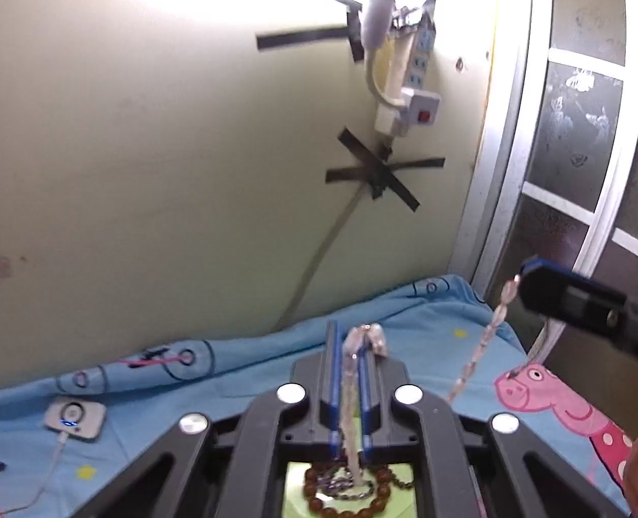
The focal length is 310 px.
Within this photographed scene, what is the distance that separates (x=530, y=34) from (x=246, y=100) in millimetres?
533

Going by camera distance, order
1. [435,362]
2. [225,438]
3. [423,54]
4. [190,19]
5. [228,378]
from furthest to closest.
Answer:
1. [435,362]
2. [228,378]
3. [423,54]
4. [190,19]
5. [225,438]

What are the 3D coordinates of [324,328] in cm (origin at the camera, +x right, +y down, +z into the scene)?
(0.7, 9.9, 43.9)

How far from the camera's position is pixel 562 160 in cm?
41.3

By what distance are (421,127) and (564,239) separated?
1.114ft

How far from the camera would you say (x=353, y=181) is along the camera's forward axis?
0.41 metres

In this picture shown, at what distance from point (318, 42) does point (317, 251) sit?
270 millimetres

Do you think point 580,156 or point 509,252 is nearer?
point 580,156

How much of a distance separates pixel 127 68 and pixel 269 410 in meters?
0.30

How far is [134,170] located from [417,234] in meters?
0.45

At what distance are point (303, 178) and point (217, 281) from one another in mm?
162

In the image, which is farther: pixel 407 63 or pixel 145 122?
pixel 407 63

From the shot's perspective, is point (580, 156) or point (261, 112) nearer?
point (261, 112)

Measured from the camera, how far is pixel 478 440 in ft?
0.20

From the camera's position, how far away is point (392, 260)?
52.3cm

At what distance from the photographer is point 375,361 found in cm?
9.4

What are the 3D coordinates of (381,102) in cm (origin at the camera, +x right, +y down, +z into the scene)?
(6.3, -16.4, 29.2)

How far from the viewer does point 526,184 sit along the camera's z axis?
49.1 cm

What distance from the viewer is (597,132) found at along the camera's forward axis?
0.34m

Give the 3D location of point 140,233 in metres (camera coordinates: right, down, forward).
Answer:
(-0.188, -0.027, 0.291)

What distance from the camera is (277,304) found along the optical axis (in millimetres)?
436

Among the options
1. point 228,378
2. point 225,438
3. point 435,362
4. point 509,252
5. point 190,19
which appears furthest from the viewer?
point 509,252

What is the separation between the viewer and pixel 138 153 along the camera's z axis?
254 mm
